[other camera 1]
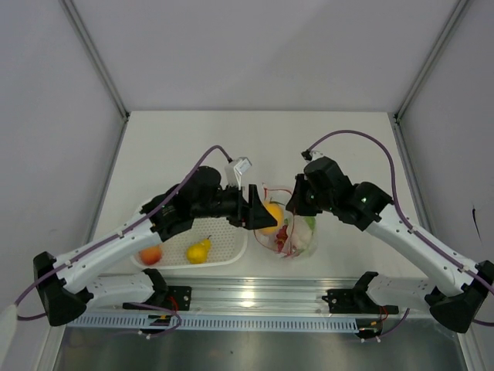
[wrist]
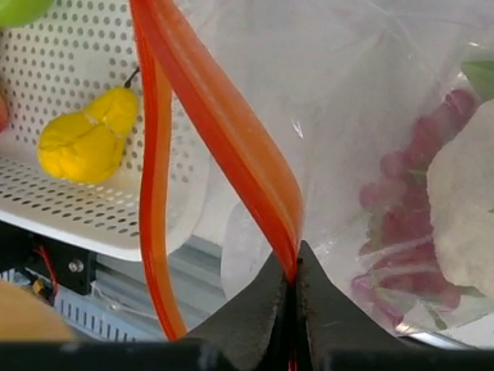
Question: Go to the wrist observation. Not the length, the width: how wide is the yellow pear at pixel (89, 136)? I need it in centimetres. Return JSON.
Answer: {"value_cm": 5.7}

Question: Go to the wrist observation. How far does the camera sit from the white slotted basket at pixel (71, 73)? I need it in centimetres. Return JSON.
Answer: {"value_cm": 43.4}

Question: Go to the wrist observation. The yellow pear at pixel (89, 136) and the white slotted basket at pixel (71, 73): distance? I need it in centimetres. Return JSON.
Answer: {"value_cm": 8.2}

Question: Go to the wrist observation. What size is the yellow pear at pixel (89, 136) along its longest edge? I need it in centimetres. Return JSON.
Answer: {"value_cm": 8.1}

